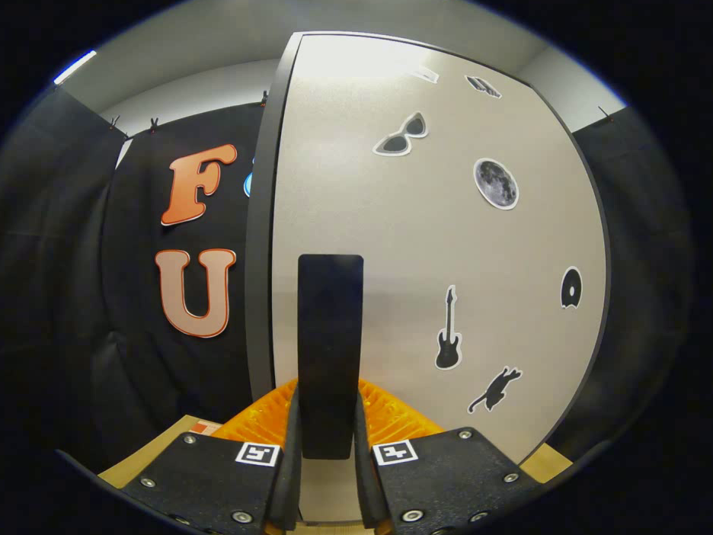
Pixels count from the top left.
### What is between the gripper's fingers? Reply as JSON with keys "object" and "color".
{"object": "upright rectangular bar", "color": "black"}

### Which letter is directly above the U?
The letter F is directly above the U.

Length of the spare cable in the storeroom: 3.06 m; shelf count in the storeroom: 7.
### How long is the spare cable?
The spare cable is 3.06 m long.

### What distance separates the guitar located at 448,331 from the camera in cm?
I'd say 15.5 centimetres.

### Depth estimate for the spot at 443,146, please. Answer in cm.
Somewhere near 16.0 centimetres.

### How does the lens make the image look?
Fisheye-distorted with dark corners

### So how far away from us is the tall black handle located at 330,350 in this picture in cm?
About 11.4 centimetres.

